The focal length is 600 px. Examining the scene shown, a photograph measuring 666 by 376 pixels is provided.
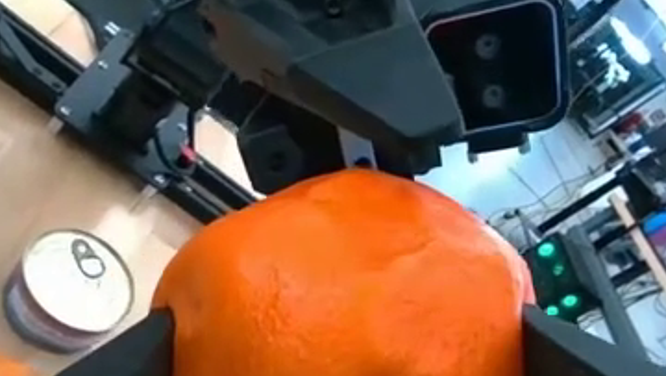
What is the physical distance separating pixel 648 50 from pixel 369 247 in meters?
5.782

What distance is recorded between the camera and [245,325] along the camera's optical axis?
3.44 inches

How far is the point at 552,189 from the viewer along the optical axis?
5064 mm

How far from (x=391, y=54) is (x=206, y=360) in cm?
9.5

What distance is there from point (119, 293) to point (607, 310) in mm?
3310

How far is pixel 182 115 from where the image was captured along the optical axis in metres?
0.654

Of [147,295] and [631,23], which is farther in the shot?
[631,23]

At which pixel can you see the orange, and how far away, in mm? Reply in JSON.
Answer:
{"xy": [341, 362], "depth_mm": 85}

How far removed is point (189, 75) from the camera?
0.549 meters

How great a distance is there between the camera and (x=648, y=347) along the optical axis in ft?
10.232

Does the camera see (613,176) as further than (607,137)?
No

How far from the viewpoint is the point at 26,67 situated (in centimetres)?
54.4

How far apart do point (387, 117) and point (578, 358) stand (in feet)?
0.249

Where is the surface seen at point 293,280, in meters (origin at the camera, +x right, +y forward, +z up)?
(-0.006, 0.091, -0.014)

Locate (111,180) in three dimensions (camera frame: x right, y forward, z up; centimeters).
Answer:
(-21.5, 57.3, 0.7)

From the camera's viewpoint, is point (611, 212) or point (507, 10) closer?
point (507, 10)

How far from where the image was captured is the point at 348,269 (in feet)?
0.305

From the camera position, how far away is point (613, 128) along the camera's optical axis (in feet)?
17.531
